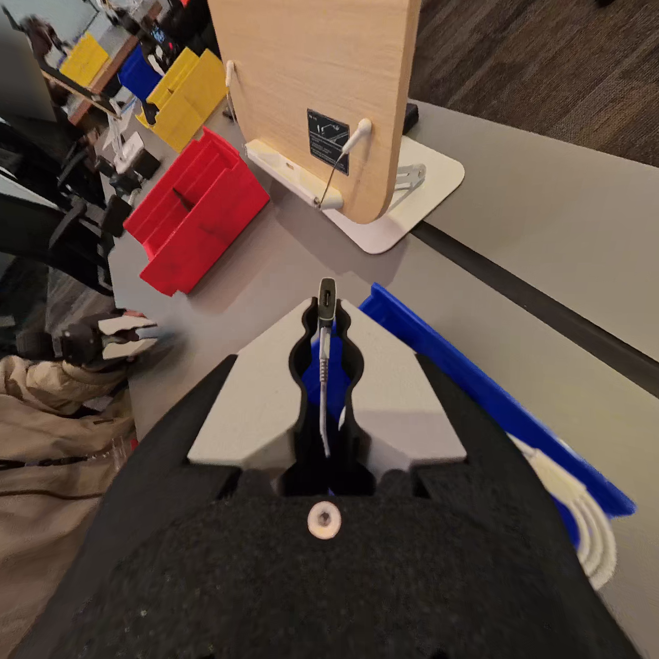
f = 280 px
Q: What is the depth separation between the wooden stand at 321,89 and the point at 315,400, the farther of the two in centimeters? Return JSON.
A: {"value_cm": 8.1}
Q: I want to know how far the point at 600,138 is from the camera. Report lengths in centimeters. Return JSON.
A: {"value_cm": 93.7}
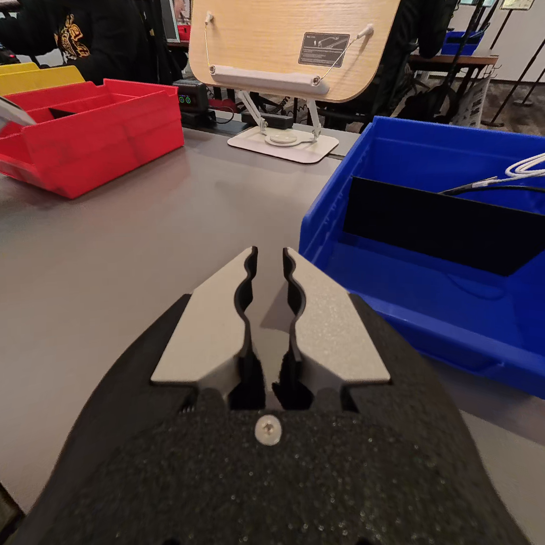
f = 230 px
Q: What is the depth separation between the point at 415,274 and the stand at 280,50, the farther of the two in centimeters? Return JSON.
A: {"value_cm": 11.3}
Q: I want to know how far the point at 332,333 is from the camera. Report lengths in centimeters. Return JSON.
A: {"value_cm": 7.7}
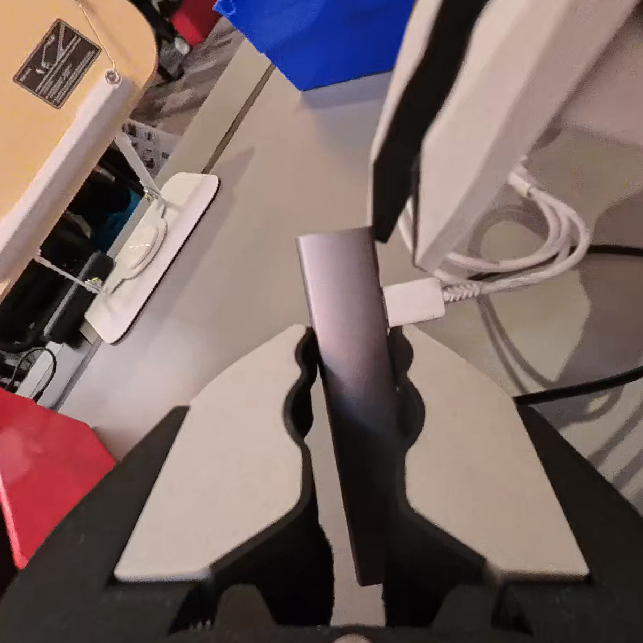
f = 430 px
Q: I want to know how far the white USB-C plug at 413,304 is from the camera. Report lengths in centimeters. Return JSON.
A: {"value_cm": 12.3}
